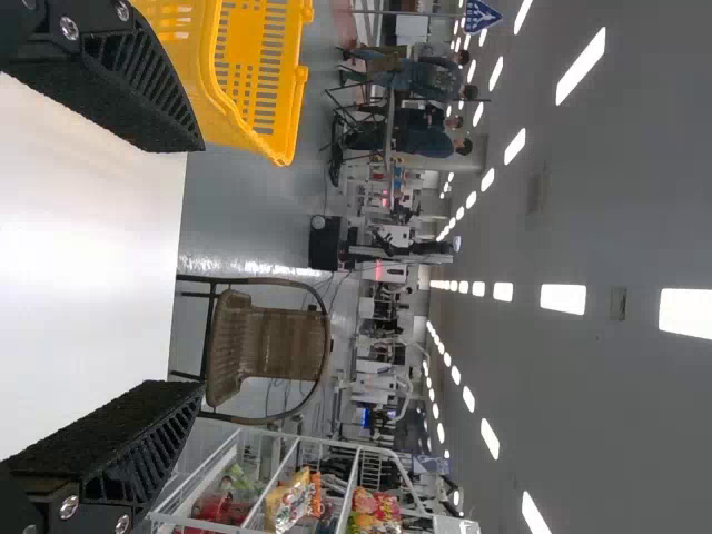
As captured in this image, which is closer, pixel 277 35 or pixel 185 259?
pixel 277 35

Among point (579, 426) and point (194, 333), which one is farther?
point (579, 426)

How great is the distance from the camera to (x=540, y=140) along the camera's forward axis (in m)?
5.470

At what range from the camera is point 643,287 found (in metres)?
3.060

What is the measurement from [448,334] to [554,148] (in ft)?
17.229

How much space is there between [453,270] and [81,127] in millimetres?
8567

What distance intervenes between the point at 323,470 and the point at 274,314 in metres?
2.774

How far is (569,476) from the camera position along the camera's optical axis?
399.4cm

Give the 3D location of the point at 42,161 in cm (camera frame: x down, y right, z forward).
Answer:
(-10.4, -32.2, 44.0)

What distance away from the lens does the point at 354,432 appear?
814.5 cm

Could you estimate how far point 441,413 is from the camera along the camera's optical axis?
8547mm

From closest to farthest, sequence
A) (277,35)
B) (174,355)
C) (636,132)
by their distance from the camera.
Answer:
1. (277,35)
2. (174,355)
3. (636,132)

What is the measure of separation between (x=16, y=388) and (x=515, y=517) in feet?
20.002

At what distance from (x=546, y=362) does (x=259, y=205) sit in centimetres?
352.1

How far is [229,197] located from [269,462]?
2.273 meters

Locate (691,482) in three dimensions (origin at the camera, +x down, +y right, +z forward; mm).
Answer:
(1230, 1860, 2450)

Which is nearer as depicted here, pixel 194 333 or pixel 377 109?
pixel 194 333

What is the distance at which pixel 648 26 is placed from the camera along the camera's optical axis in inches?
129.75

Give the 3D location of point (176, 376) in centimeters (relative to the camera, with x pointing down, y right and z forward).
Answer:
(53.6, -87.9, 208.0)

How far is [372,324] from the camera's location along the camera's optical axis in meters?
8.614

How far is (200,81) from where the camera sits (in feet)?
1.190

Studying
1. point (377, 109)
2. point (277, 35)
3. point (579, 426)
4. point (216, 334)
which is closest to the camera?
point (277, 35)

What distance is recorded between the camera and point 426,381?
8.806 m
